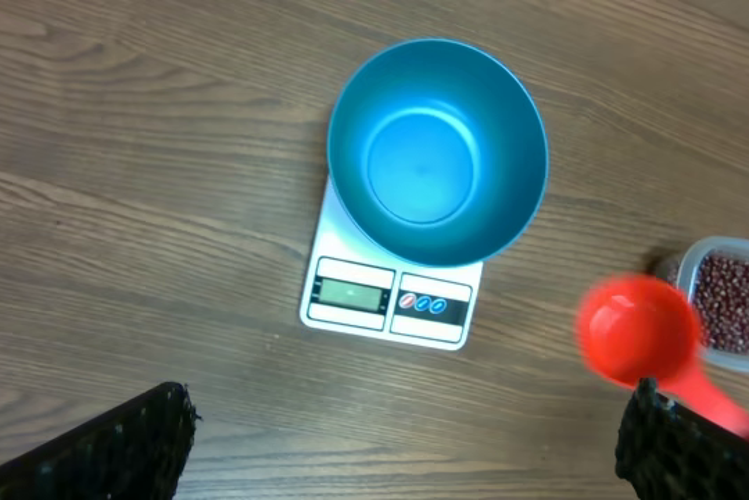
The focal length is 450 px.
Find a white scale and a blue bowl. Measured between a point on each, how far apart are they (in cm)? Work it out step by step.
White scale: pixel (379, 297), depth: about 39.6 cm
Blue bowl: pixel (437, 140), depth: about 39.2 cm
Gap in the image plane: about 14.6 cm
Depth gap = 39.6 - 39.2 = 0.4 cm
Straight-line distance = sqrt(gap in the image plane^2 + depth gap^2) = sqrt(14.6^2 + 0.4^2) = 14.6 cm
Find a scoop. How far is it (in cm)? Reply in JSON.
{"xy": [638, 324], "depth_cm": 25.6}
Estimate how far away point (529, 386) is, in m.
0.45
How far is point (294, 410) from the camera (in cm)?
39.3
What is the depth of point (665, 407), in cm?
8.2
